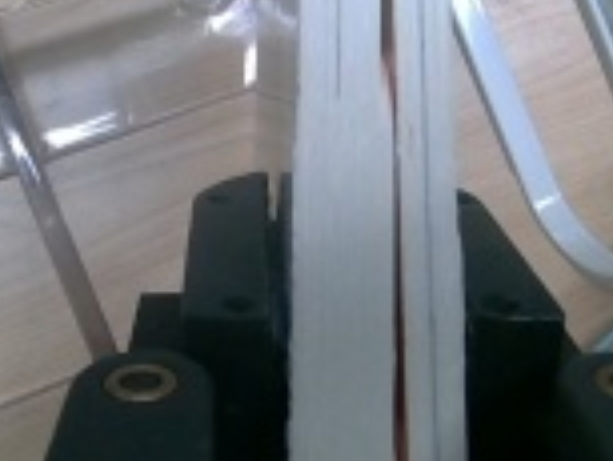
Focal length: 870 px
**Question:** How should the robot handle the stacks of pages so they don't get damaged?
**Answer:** Grip them firmly but gently, keeping them together so the pages don't bend or slip.

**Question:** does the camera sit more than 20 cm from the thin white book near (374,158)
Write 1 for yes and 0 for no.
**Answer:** 0

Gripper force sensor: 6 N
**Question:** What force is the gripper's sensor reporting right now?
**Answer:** 6 N

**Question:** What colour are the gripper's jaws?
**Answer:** Black

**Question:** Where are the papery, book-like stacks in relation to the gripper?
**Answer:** They are between the gripper's two jaws.

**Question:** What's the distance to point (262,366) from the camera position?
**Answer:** I'd estimate 8.1 cm.

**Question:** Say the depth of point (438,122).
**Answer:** Maybe 8.3 cm.

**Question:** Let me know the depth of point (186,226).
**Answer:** The depth is 23.4 cm.

